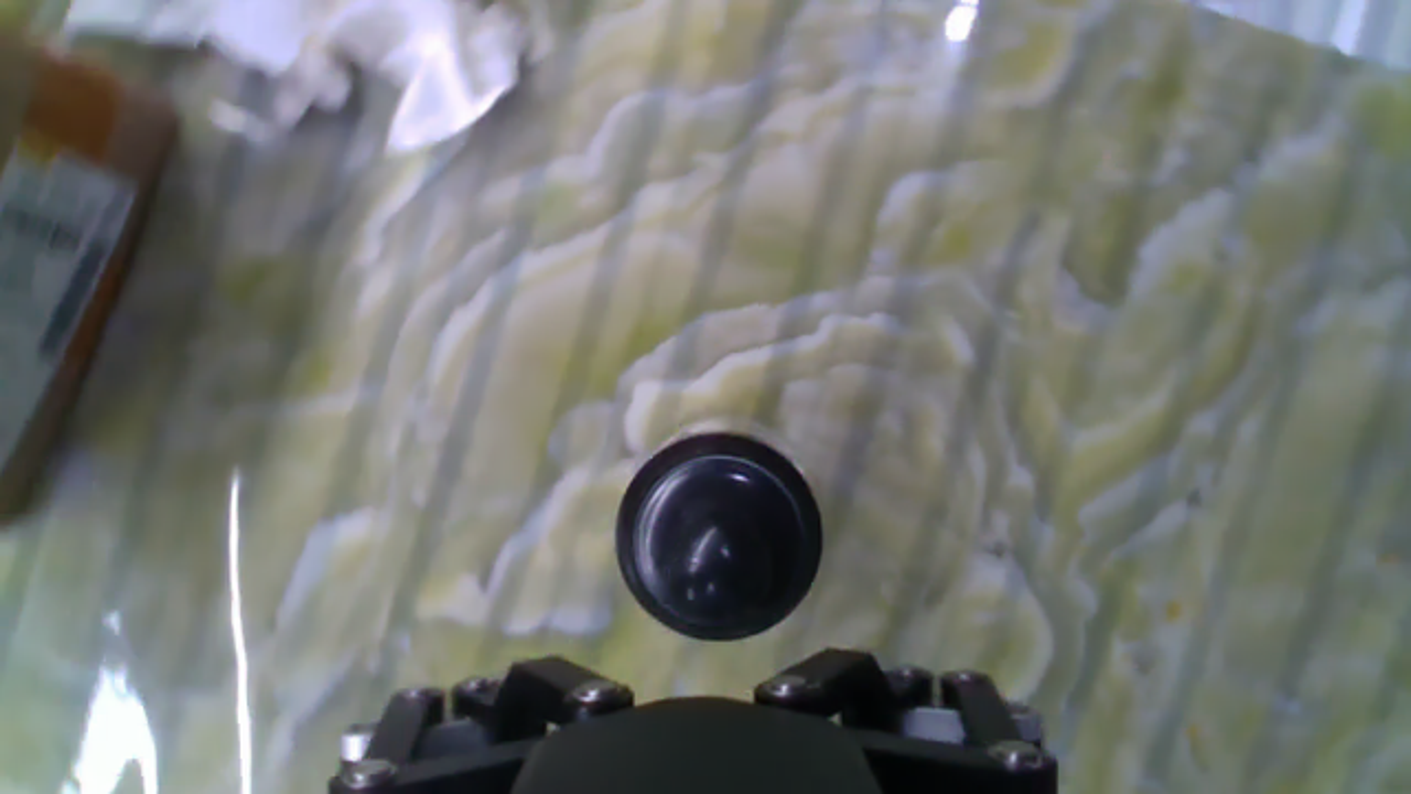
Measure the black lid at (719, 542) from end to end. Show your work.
True span: about 6.2 cm
Edges: (719, 435), (719, 638)
Span in the image = 638 - 435 = 203 px
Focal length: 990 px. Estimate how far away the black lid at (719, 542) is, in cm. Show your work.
Depth = focal length * true span / span in the image = 990 * 6.2 / 203 = 30.2 cm
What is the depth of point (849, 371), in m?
0.412
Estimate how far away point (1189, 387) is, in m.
0.409
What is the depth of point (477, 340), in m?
0.415
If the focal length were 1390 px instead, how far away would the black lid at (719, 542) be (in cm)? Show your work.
Depth = focal length * true span / span in the image = 1390 * 6.2 / 203 = 42.5 cm
